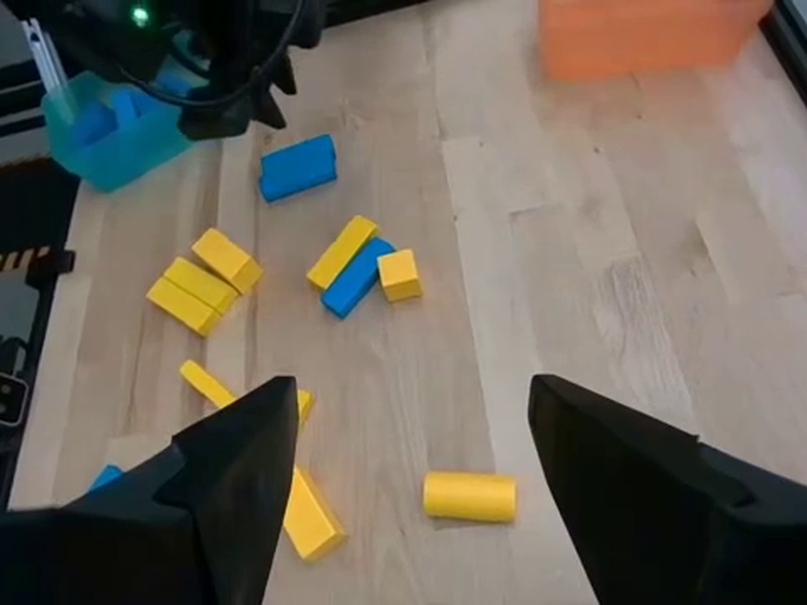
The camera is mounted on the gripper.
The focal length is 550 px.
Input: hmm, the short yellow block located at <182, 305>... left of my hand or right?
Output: left
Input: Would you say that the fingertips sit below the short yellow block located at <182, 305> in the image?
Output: Yes.
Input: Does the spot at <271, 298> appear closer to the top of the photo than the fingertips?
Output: Yes.
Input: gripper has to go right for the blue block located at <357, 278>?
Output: No.
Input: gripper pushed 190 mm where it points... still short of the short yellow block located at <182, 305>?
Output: Yes.
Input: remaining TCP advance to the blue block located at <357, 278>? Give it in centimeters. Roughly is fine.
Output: 35
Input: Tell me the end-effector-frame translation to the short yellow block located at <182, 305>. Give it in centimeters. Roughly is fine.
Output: 18 to the left, 12 down, 37 forward
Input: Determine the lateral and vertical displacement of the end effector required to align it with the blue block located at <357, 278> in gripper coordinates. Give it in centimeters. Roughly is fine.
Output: 2 to the left, 9 down
